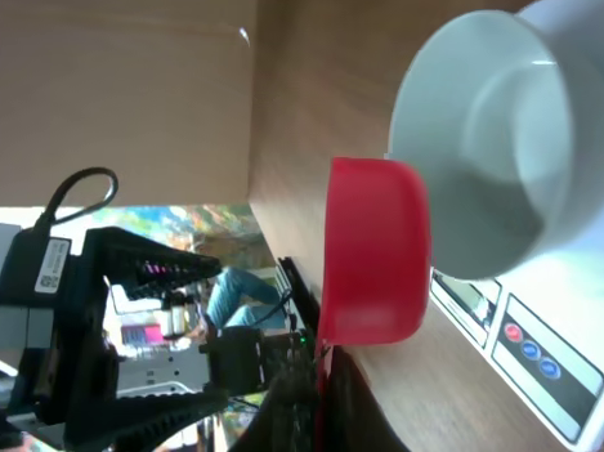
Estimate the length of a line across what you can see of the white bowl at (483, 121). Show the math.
Actual size ≈ 10.9 cm
Edges: (454, 19), (551, 248)
Size in pixels = √((551 - 454)² + (248 - 19)²) = 249 px
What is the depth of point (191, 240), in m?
2.758
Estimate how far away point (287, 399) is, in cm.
6.9
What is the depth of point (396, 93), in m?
0.398
